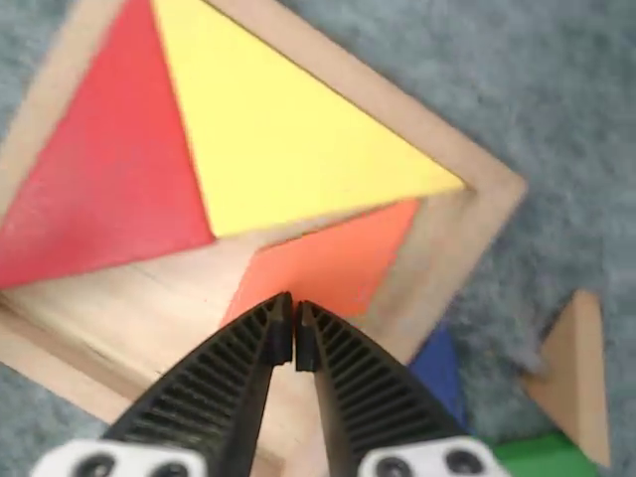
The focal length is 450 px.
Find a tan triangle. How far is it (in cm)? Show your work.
Position in the image: (576, 382)
Edge pixels: (522, 383), (604, 377)
Apparent size = √((604 - 522)² + (383 - 377)²) = 82 px
True size ≈ 2.2 cm
Distance from the camera = focal length × true size / apparent size = 450 × 2.2 / 82 = 12.1 cm
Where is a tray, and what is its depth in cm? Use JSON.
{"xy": [497, 188], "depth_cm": 12.1}
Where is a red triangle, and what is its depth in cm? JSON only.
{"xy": [100, 190], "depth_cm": 12.3}
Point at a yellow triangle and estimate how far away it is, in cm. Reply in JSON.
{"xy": [289, 139], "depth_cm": 12.1}
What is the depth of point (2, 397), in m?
0.14
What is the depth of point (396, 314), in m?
0.13
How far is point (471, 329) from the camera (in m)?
0.13
